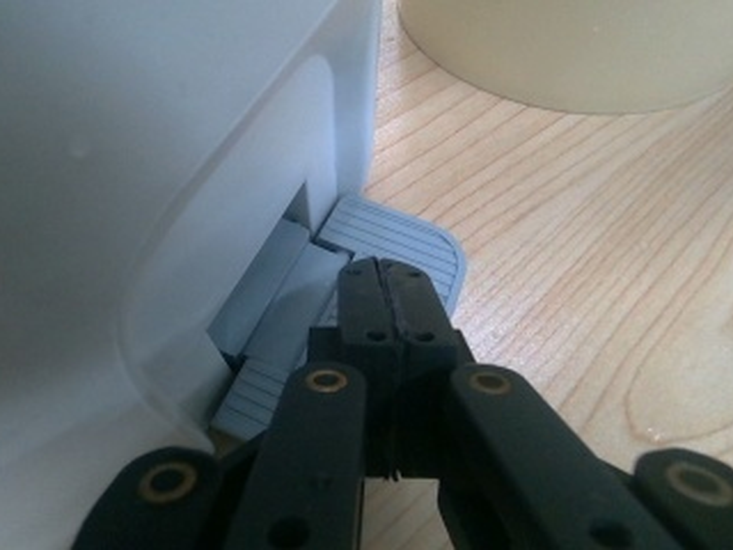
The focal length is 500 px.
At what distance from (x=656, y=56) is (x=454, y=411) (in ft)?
0.423

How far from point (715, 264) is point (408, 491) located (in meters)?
0.099

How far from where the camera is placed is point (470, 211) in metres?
0.142

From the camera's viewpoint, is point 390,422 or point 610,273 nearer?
point 390,422

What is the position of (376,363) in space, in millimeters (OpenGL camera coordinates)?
(1, -14, -77)

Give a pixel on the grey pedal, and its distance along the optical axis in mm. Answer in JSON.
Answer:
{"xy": [404, 234], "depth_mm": 127}

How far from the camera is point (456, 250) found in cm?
12.7

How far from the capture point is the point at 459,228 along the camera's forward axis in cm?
13.9

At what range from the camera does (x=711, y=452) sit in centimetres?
11.0

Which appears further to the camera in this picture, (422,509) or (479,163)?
(479,163)

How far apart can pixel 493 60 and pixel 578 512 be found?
140mm

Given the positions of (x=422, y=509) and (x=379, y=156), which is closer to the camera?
(x=422, y=509)

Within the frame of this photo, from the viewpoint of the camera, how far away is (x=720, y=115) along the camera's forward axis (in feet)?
0.533

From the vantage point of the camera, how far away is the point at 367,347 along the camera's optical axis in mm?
76

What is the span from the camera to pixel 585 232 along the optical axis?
5.47 inches

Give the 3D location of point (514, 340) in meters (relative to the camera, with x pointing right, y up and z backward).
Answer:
(0.035, -0.016, -0.123)

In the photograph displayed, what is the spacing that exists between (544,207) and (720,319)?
5.0cm

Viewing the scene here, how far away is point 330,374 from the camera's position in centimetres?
7.2
